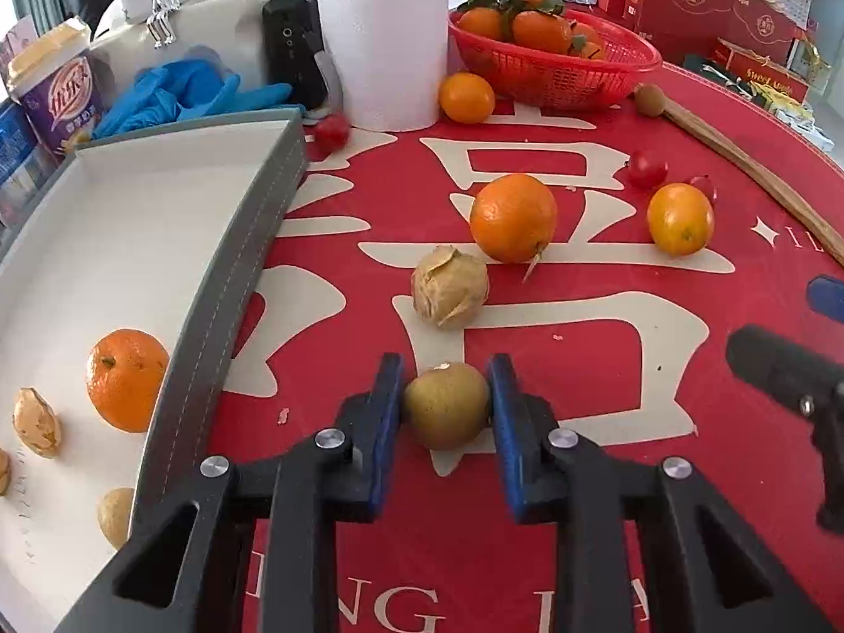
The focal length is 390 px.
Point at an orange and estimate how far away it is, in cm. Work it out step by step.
Pixel: (515, 213)
Edges: (484, 187), (544, 248)
Apparent span = √((544 - 484)² + (248 - 187)²) = 86 px
Real span ≈ 3.2 cm
Distance from the camera = focal length · real span / apparent span = 390 · 3.2 / 86 = 14.5 cm
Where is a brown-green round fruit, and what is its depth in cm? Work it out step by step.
Pixel: (445, 403)
Edges: (411, 425), (488, 387)
Apparent span = √((488 - 411)² + (425 - 387)²) = 86 px
Real span ≈ 2.4 cm
Distance from the camera = focal length · real span / apparent span = 390 · 2.4 / 86 = 10.9 cm
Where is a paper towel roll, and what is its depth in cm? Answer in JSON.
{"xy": [382, 14], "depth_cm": 16.8}
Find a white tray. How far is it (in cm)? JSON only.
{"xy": [120, 241], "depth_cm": 16.2}
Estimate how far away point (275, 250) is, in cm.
16.2
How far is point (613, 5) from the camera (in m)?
1.089
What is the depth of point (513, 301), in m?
0.146
